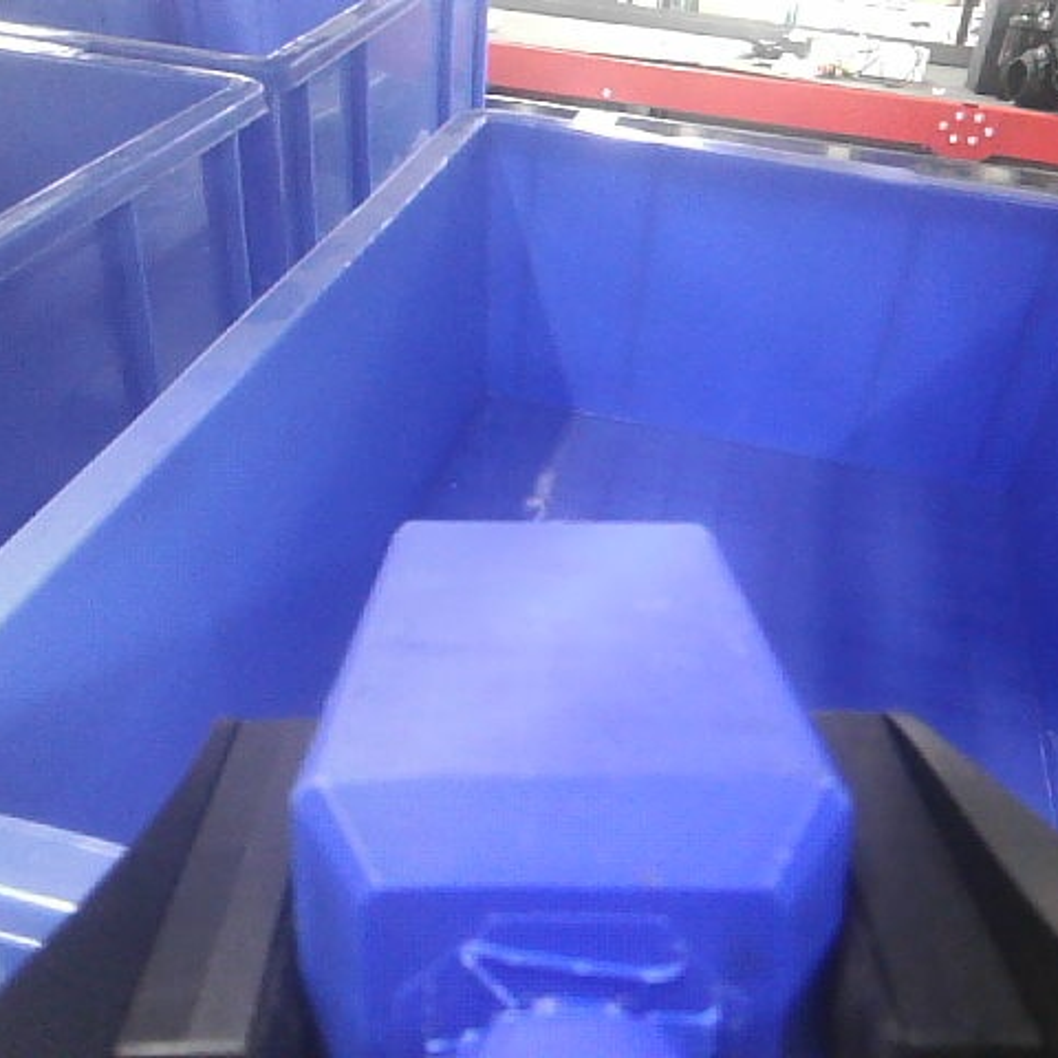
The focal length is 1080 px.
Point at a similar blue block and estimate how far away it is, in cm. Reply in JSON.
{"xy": [563, 686], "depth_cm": 8.8}
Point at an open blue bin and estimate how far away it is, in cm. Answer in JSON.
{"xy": [807, 289], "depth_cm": 56.9}
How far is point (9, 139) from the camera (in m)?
0.64
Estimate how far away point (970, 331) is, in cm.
56.0
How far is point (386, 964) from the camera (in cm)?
6.9
